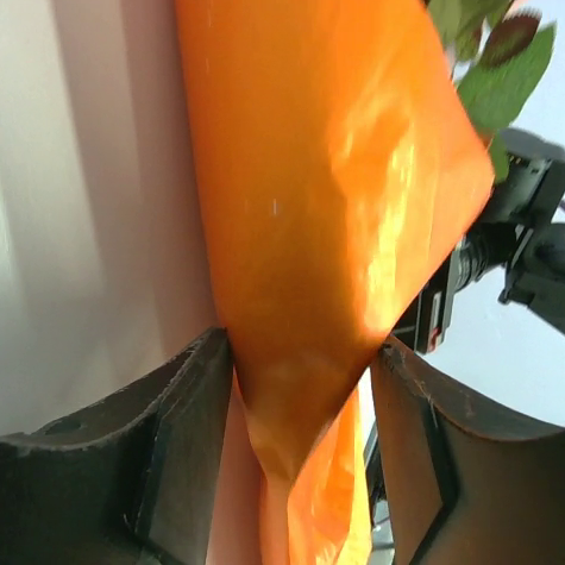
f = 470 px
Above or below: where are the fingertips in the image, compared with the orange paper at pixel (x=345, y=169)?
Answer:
Below
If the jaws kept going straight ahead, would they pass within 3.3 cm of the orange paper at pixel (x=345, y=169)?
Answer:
No
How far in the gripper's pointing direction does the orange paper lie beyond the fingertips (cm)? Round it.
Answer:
Around 1 cm
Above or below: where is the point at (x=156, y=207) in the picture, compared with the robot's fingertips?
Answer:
Above
